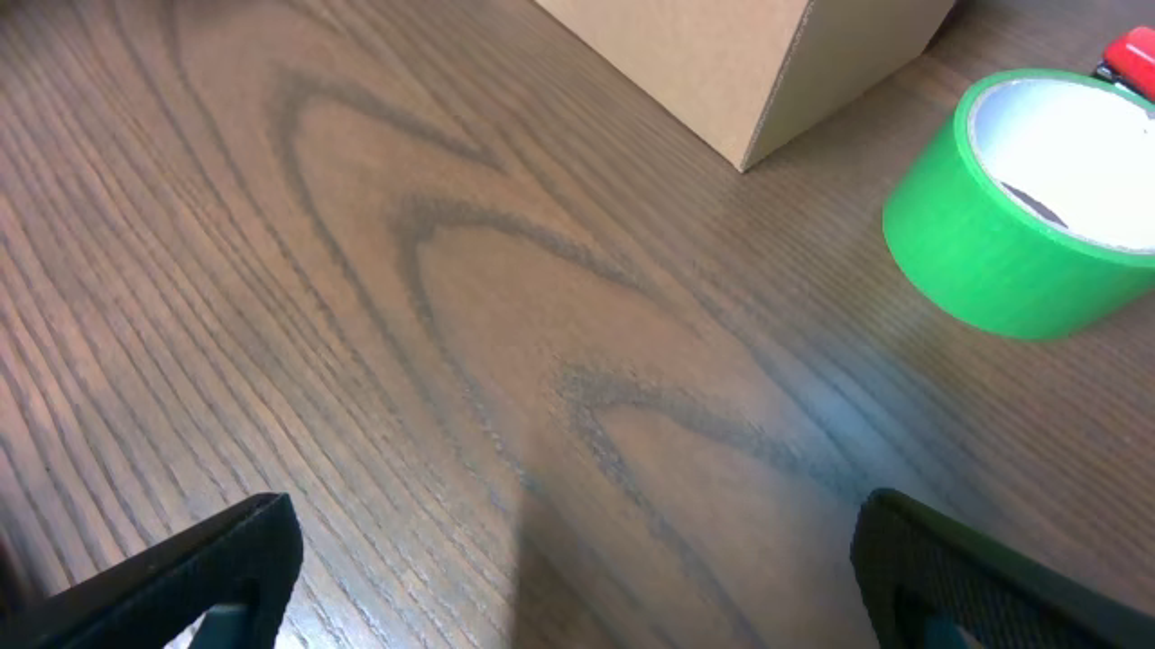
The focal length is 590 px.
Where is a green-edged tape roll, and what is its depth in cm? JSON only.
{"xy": [1024, 276], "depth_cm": 19.2}
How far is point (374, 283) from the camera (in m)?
0.215
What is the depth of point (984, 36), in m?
0.304
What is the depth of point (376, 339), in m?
0.204
